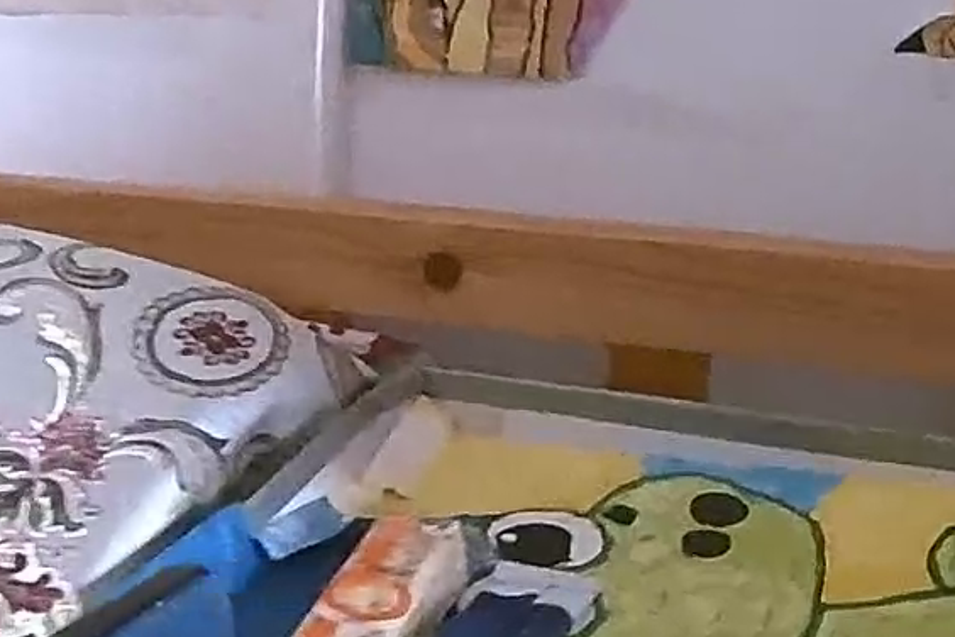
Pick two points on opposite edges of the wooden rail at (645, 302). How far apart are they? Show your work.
Actual size: about 7.3 cm
Endpoints: (638, 382), (652, 227)
Size in the image = sqrt((652 - 638)^2 + (382 - 227)^2) = 156 px
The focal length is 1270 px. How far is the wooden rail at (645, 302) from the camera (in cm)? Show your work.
Distance = focal length * actual size / size in the image = 1270 * 7.3 / 156 = 59.4 cm
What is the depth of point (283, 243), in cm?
61.4
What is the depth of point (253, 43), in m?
0.671
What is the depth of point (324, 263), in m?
0.612
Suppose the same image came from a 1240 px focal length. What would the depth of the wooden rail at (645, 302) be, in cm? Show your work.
Distance = focal length * actual size / size in the image = 1240 * 7.3 / 156 = 58.0 cm
